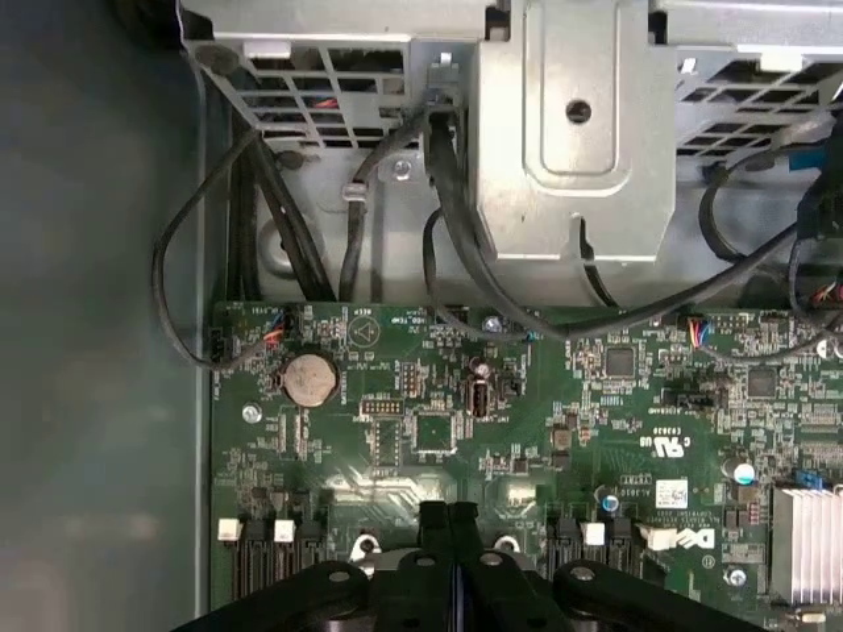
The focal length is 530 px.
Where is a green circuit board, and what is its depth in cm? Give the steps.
Position in the image: (534, 428)
Edges: (212, 396), (793, 483)
Apparent size = sqrt((793 - 212)**2 + (483 - 396)**2) = 587 px
Real size ~ 23.6 cm
Depth = focal length * real size / apparent size = 530 * 23.6 / 587 = 21.3 cm
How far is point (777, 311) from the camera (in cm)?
20.9
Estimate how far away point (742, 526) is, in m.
0.208
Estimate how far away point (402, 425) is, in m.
0.207
